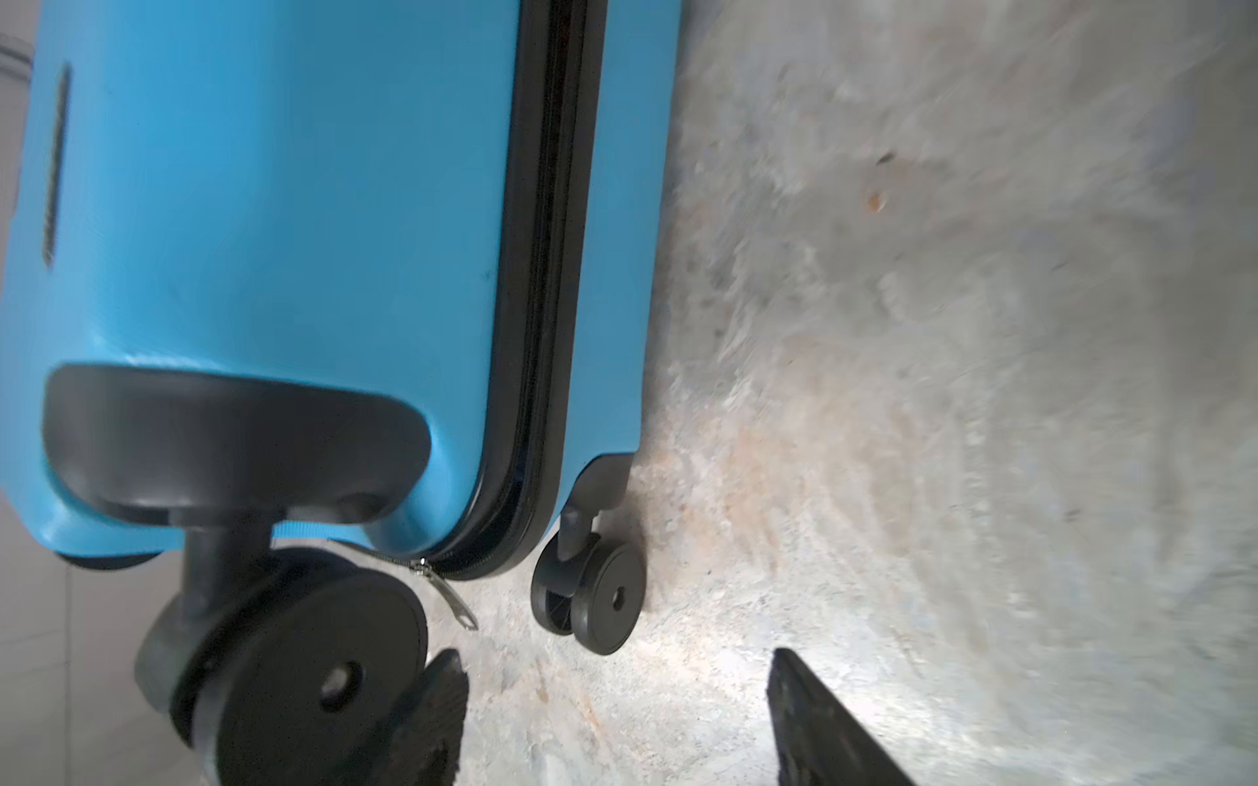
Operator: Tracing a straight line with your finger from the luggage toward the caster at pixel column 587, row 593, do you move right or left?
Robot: Right.
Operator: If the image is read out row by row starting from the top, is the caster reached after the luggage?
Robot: Yes.
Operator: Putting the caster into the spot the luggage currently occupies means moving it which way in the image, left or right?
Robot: Left.
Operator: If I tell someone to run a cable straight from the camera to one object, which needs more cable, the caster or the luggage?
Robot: The caster.
